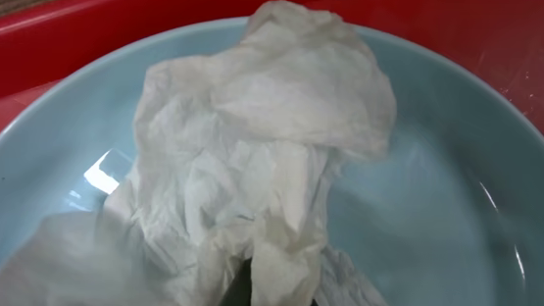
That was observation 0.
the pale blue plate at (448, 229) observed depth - 103 mm
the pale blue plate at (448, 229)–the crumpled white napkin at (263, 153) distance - 66 mm
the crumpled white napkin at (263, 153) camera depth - 91 mm
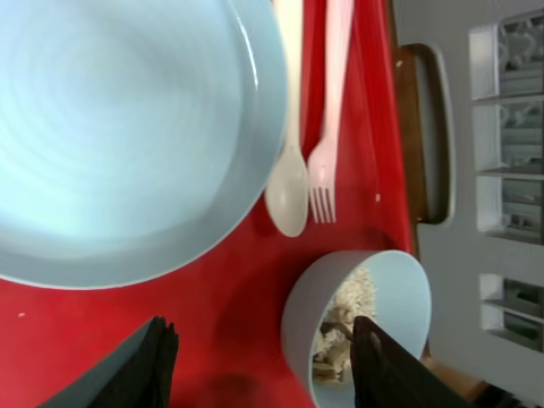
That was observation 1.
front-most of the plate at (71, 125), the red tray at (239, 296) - the plate
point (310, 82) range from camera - 235 mm
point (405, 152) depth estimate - 305 mm
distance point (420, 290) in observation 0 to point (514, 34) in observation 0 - 86 mm
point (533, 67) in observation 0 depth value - 99 mm
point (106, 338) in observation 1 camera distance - 188 mm
